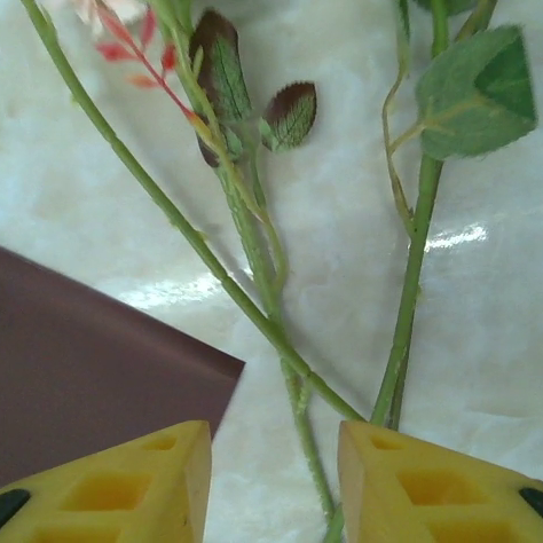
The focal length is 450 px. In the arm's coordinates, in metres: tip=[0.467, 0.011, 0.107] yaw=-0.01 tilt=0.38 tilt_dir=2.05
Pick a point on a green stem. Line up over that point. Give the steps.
Green stem: at (44, 26)
Going straight down, the gripper lands at: (314, 331)
Offset right in the image ≈ -0.110 m
Offset up in the image ≈ 0.125 m
Image right, in the arm's axes = (cos(yaw), sin(yaw)) = (cos(-0.01), sin(-0.01)) = (1.000, -0.010)
Image up, in the arm's axes = (-sin(yaw), cos(yaw)) = (0.010, 1.000)
Move = offset right × image right + offset up × image up = -0.110 × (1.000, -0.010) + 0.125 × (0.010, 1.000) = (-0.109, 0.126) m
Goal = tip + move = (0.467, 0.011) + (-0.109, 0.126) = (0.358, 0.137) m
Length of the move = √((-0.109)² + 0.126²) = 0.167 m
Lined up already (within 0.02 m)? 0.167 ≥ 0.02, so no
